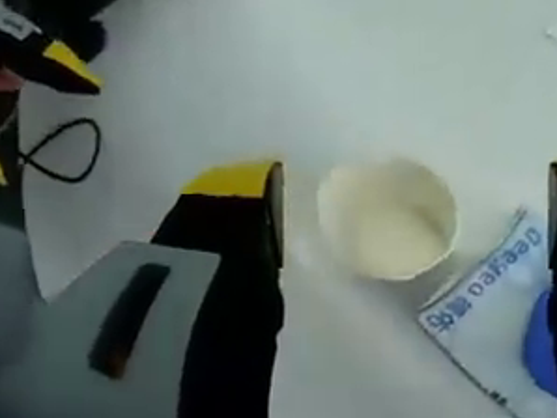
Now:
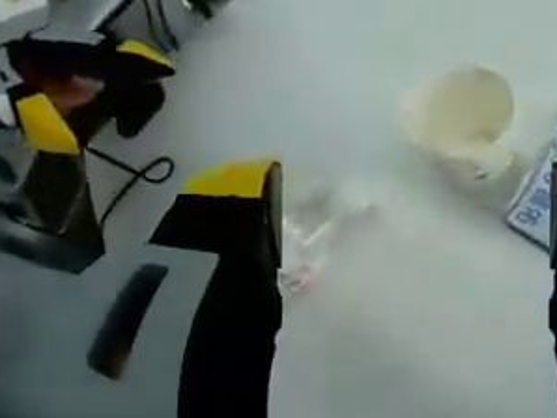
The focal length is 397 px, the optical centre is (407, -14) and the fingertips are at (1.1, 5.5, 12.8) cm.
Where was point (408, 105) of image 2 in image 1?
[328, 190]
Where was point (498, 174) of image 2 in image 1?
[421, 270]
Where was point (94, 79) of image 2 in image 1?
[20, 75]
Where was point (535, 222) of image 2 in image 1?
[445, 328]
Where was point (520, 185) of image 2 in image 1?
[441, 288]
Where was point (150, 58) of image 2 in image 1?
[70, 68]
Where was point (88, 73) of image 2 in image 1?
[15, 68]
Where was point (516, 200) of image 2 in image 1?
[433, 301]
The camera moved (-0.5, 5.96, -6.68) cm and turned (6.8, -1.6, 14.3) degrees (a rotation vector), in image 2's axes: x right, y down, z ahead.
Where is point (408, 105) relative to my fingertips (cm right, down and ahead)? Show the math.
In image 1: (328, 190)
Lens distortion: too large to triangulate
Estimated depth: about 24.5 cm
Right of the camera: about 0.1 cm
Down from the camera: about 7.6 cm
From the fingertips = (right, down, depth) - fingertips = (0.1, 7.6, 24.5) - (1.1, 5.5, 12.8) = (-1.0, 2.1, 11.7) cm
Would closing now pinch that exact spot? no
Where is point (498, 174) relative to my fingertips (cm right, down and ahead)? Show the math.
In image 1: (421, 270)
Lens distortion: too large to triangulate
Estimated depth: about 25.0 cm
Right of the camera: about 6.3 cm
Down from the camera: about 13.2 cm
From the fingertips = (right, down, depth) - fingertips = (6.3, 13.2, 25.0) - (1.1, 5.5, 12.8) = (5.2, 7.7, 12.2) cm
Would closing now pinch that exact spot? no
